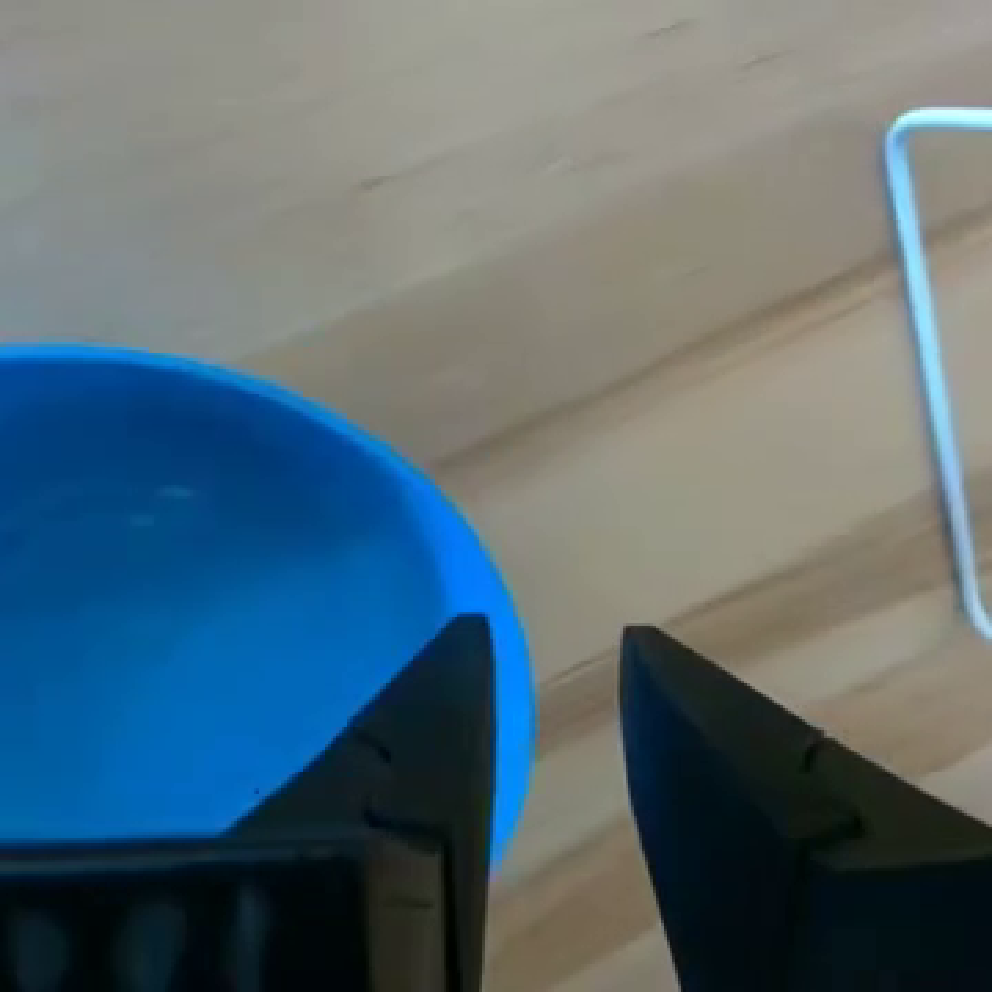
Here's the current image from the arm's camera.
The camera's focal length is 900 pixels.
Q1. Which way is the blue bowl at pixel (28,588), left or right of the gripper jaws?
A1. Left.

Q2. how far in front of the tool tip is the blue bowl, along the approach
In m, please.
A2. 0.034m.

